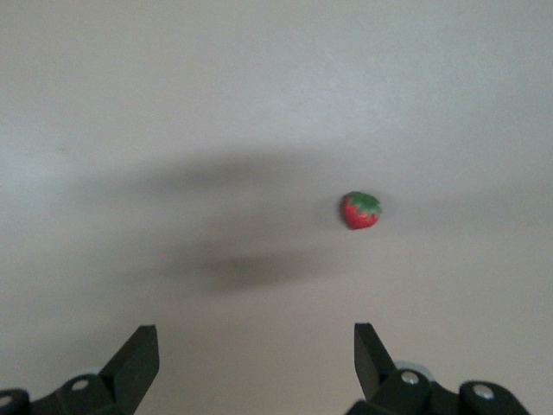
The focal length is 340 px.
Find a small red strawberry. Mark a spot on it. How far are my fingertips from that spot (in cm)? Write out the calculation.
Where the fingertips would meet: at (256, 330), depth ≈ 16.4 cm
Small red strawberry: at (361, 211), depth ≈ 29.0 cm
Ahead = object depth - fingertip depth = 29.0 - 16.4 = 12.6 cm
Right of the fingertips ≈ 8.3 cm
Down from the fingertips ≈ -5.8 cm
Distance = √(ahead² + right² + down²) = √(12.6² + 8.3² + (-5.8)²) = 16.2 cm
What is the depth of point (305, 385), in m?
0.349
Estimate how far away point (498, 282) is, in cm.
32.3
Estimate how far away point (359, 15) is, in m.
0.273
